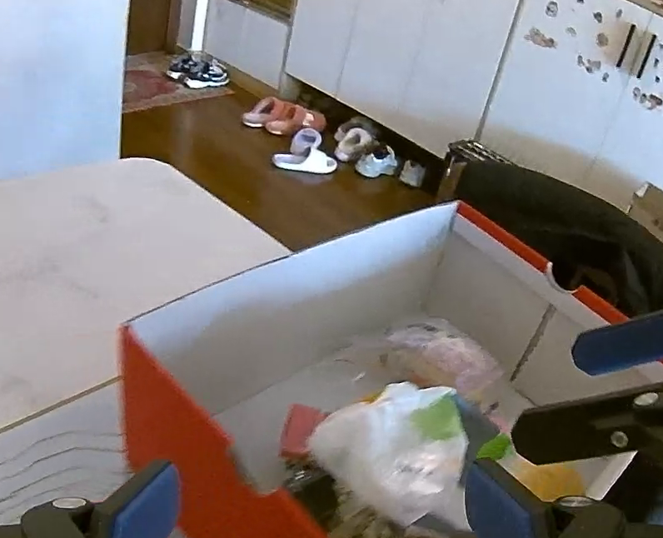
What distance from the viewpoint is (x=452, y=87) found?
2.066 metres

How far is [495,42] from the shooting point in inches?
74.65

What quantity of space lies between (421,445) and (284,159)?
2077 millimetres

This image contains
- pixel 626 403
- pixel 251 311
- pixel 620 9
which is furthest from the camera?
pixel 620 9

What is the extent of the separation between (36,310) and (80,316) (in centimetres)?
3.5

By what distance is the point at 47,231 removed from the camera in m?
0.505

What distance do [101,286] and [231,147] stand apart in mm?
1958

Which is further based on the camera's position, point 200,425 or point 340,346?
point 340,346

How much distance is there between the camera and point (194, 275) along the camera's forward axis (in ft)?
1.644

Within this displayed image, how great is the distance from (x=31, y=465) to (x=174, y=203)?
311 mm

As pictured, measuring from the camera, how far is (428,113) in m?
2.169

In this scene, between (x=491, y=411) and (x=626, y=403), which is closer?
(x=626, y=403)

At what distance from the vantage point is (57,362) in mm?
394

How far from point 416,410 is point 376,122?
226.6 centimetres

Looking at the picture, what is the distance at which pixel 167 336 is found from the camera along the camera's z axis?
0.310m

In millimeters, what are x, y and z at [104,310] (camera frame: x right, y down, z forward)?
(-170, 29, 446)

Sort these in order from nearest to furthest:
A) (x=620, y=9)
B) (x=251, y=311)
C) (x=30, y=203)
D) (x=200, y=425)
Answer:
(x=200, y=425)
(x=251, y=311)
(x=30, y=203)
(x=620, y=9)

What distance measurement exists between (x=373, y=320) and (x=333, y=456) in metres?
0.191

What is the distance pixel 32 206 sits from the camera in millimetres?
531

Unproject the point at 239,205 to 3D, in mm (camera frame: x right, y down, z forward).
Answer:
(-301, -211, 2031)

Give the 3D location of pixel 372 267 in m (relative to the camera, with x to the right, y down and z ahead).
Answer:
(0.028, -0.001, 0.423)

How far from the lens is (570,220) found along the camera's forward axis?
0.694 meters

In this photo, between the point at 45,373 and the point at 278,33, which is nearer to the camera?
the point at 45,373
